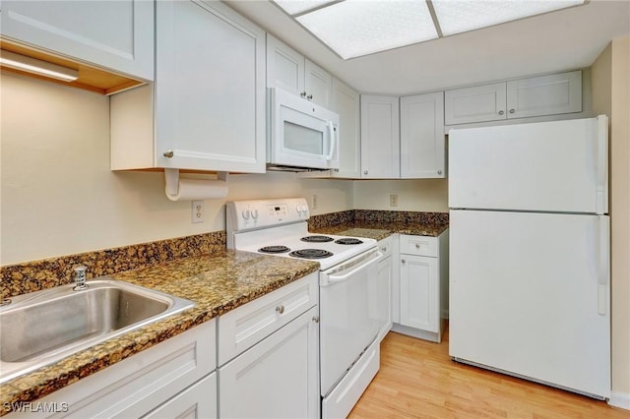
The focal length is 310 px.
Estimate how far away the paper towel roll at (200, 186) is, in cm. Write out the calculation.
Opposite edges: (165, 185), (228, 185)
Real size ≈ 28.2 cm
Size in the image = 228 − 165 = 63 px
Depth = focal length × real size ÷ size in the image = 310 × 28.2 ÷ 63 = 138.8 cm
